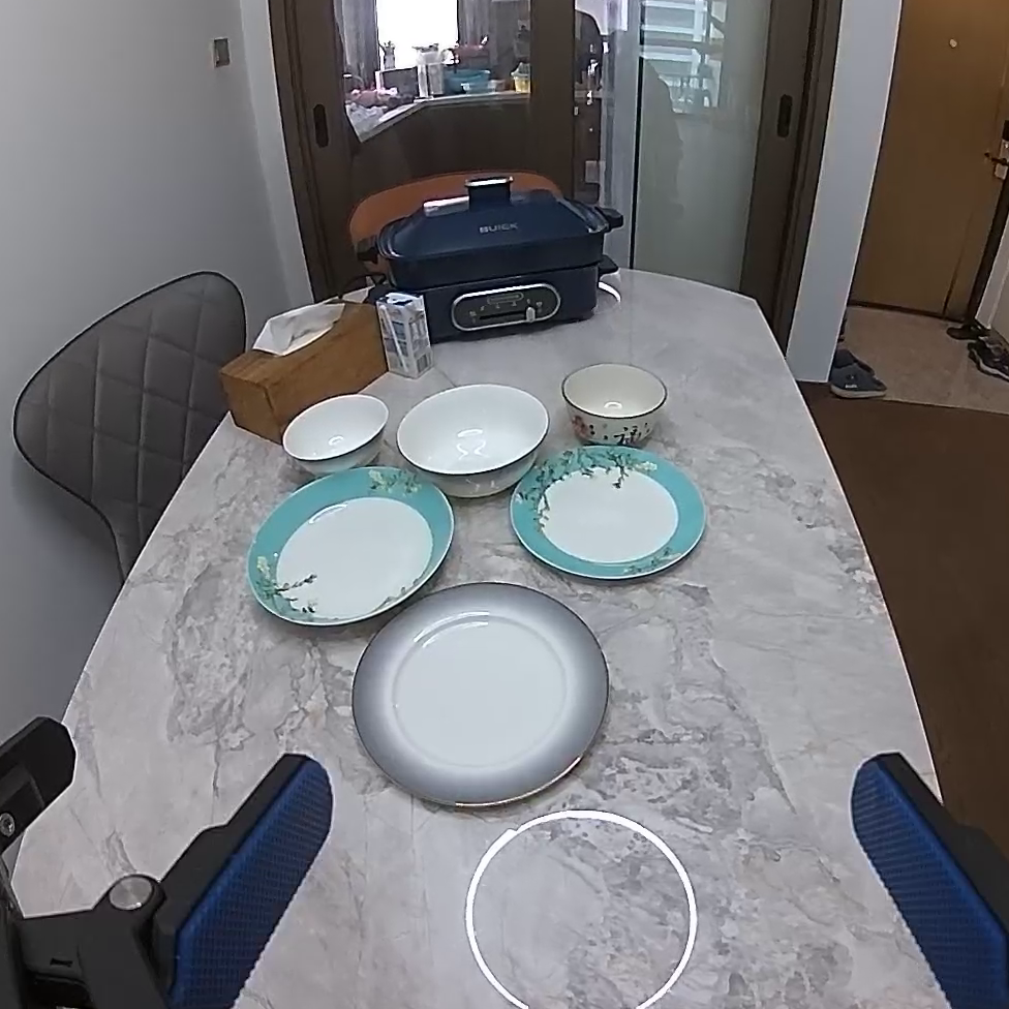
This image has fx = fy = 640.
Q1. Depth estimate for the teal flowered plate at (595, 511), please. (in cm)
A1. About 62.1 cm.

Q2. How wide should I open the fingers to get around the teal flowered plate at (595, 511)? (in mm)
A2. Maybe 189 mm.

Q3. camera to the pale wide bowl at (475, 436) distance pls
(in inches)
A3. Looks like 27.1 in.

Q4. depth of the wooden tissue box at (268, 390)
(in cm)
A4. The wooden tissue box at (268, 390) sits about 64.9 cm away.

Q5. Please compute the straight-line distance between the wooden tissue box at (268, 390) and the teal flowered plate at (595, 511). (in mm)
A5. It's about 409 mm.

